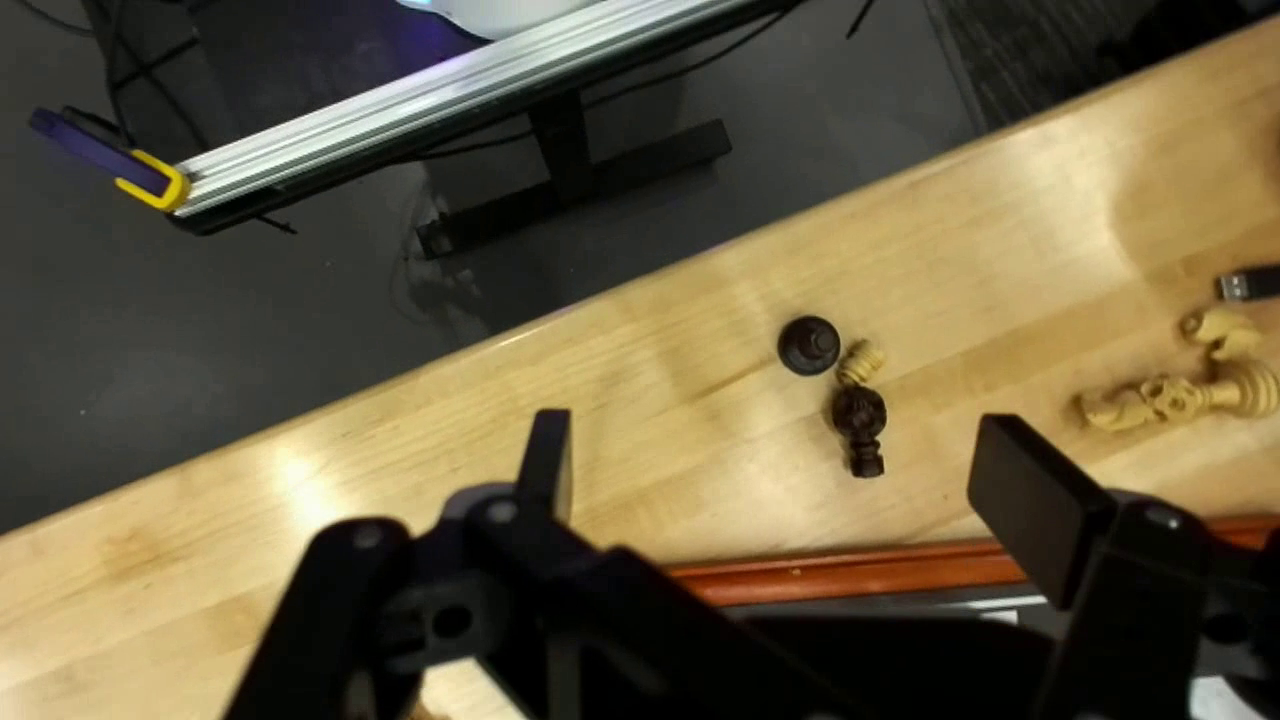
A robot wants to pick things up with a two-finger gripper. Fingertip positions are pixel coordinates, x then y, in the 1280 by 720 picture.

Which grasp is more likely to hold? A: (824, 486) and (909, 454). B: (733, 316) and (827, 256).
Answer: A

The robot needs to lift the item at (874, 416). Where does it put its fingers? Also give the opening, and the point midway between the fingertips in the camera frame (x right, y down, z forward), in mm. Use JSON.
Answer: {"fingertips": [[832, 487], [866, 325]], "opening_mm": 84, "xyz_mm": [106, 24, 375]}

